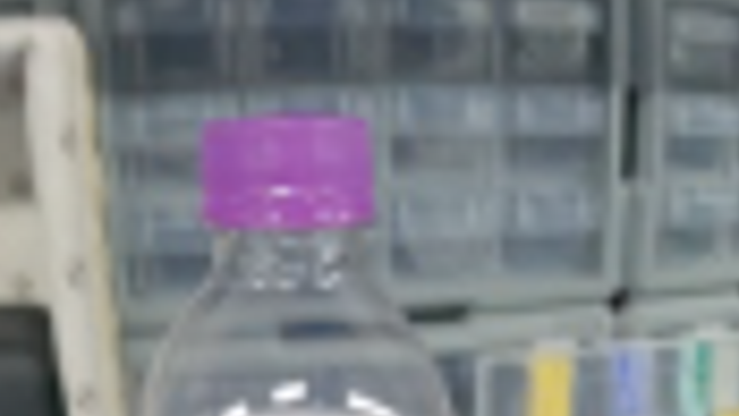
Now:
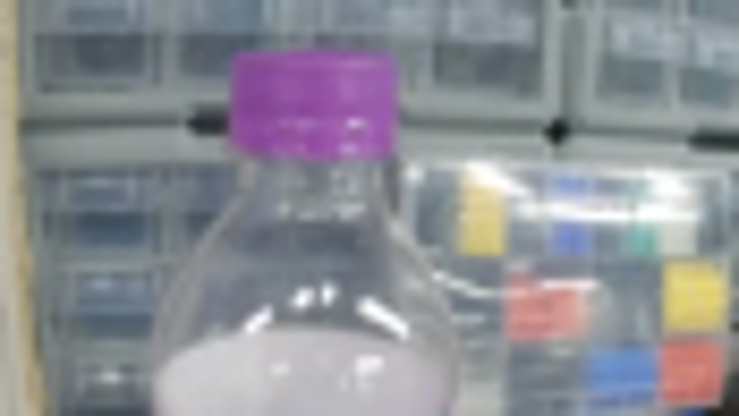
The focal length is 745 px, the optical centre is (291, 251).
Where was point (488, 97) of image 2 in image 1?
[553, 279]
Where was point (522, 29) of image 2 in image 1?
[585, 214]
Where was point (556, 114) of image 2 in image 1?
[616, 286]
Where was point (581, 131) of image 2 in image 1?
[640, 297]
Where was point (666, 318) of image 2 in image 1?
out of view
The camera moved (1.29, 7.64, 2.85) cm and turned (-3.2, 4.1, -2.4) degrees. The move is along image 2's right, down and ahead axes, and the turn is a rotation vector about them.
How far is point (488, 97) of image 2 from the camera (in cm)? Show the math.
Match in image 1: (553, 279)
Lens distortion: too large to triangulate
Estimated depth ≈ 36.3 cm
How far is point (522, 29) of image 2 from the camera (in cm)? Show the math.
Match in image 1: (585, 214)
Lens distortion: too large to triangulate
Estimated depth ≈ 35.4 cm
